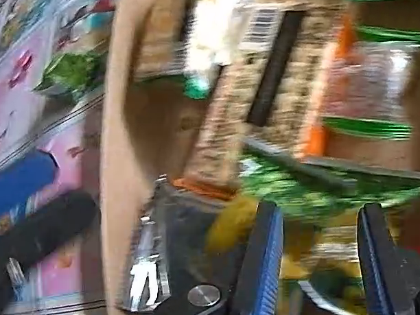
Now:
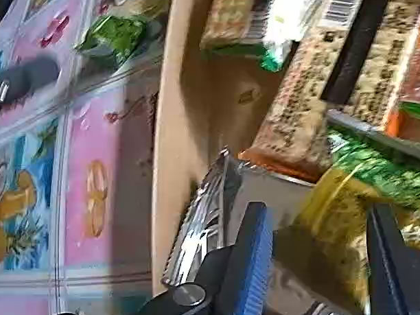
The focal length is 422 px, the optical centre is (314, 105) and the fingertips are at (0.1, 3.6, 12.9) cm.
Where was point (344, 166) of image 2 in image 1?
[250, 190]
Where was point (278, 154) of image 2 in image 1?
[209, 179]
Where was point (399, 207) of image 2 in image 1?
[303, 226]
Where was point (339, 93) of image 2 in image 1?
[260, 115]
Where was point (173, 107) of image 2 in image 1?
[117, 139]
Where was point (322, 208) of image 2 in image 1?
[229, 232]
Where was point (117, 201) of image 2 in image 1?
[83, 232]
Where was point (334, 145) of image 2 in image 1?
[245, 170]
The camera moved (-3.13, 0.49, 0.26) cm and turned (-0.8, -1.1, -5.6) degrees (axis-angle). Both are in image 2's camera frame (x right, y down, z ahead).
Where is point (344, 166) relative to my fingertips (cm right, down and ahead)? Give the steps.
In image 1: (250, 190)
Lens distortion: small
Without the rotation = (250, 190) rotated by (0.8, 1.1, 5.6) degrees = (251, 177)
Shift in x = 251 - 344 = -93 px
Pixels from centre = 251 - 314 = -63 px
Depth = (focal length × move right - pixels from centre × move ahead) / shift = (422 × (-3.13) - (-63) × 0.26) / (-93) = (-1320.86 - (-16.38)) / (-93) = -1304.48 / (-93) = 14.0 cm
Right of the camera = (x - centre x) × depth / focal length = (344 - 314) × 14.0 / 422 = 1.0 cm
Down from the camera = (y - centre y) × depth / focal length = (166 - 105) × 14.0 / 422 = 2.0 cm
Offset = (right, down, depth) - fingertips = (1.0, 2.0, 14.0) - (0.1, 3.6, 12.9) = (0.9, -1.6, 1.1) cm
Between the fingers? maybe
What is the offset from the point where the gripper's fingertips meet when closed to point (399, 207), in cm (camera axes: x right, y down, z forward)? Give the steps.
In image 1: (303, 226)
Lens distortion: small
Without the rotation = (303, 226) rotated by (0.8, 1.1, 5.6) degrees = (300, 218)
Shift in x = 300 - 399 = -99 px
Pixels from centre = 300 - 314 = -14 px
Depth = (focal length × move right - pixels from centre × move ahead) / shift = (422 × (-3.13) - (-14) × 0.26) / (-99) = (-1320.86 - (-3.64)) / (-99) = -1317.22 / (-99) = 13.3 cm
Right of the camera = (x - centre x) × depth / focal length = (399 - 314) × 13.3 / 422 = 2.7 cm
Down from the camera = (y - centre y) × depth / focal length = (207 - 105) × 13.3 / 422 = 3.2 cm
Offset = (right, down, depth) - fingertips = (2.7, 3.2, 13.3) - (0.1, 3.6, 12.9) = (2.6, -0.4, 0.4) cm
Between the fingers? maybe
